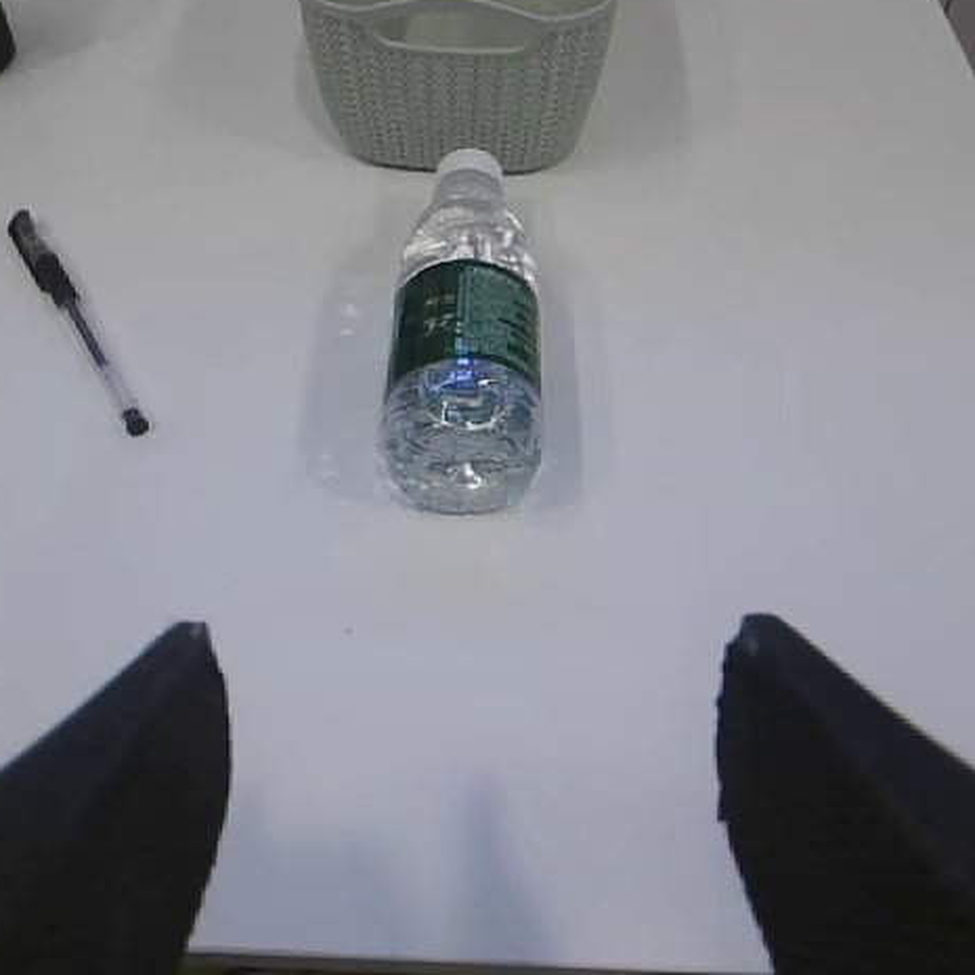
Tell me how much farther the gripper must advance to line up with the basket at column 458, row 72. 40 centimeters.
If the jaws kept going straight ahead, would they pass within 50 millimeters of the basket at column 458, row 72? Yes.
